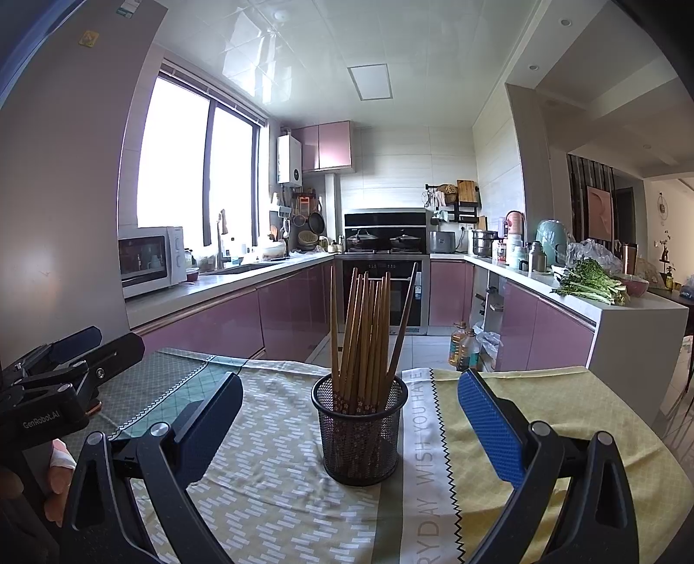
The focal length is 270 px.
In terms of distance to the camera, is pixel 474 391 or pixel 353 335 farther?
pixel 353 335

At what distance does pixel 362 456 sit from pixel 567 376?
1.341 ft

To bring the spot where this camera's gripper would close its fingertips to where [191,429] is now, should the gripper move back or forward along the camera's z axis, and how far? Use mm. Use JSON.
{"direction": "back", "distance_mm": 63}

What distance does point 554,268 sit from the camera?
34.99 inches

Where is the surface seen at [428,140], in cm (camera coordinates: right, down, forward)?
(90.5, -182.8, 256.2)

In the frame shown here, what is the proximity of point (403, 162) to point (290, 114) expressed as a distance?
1.357 m

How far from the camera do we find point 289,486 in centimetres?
22.2

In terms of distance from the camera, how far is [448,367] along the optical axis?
1899mm

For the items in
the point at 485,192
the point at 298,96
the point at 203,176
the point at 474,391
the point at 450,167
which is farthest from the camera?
the point at 450,167

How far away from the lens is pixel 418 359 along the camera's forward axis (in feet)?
6.843

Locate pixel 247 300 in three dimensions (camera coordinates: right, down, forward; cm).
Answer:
(-46.8, -0.2, 116.5)

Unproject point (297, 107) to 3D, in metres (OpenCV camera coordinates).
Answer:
(-0.501, -1.877, 2.060)

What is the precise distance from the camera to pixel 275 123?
227.0cm

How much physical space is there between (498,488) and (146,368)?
637 mm

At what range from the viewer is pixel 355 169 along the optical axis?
9.251 feet

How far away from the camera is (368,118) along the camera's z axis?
7.817 feet

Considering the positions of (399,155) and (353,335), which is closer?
(353,335)

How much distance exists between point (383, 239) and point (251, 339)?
6.139 ft

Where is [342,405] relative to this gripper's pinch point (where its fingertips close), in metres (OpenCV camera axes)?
(-0.008, 0.072, 0.132)

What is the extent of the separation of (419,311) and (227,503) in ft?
8.041

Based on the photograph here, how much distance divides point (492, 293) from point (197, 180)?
223.8cm

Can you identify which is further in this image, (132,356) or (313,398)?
(313,398)

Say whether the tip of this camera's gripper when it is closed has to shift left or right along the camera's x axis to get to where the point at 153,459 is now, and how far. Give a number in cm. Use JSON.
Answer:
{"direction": "left", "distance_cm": 5.4}

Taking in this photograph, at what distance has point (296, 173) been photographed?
100.76 inches

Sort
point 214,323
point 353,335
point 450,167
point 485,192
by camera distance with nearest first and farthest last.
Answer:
point 353,335 → point 214,323 → point 485,192 → point 450,167

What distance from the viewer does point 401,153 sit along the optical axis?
2.673 m

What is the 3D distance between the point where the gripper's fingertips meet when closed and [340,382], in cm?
14.8
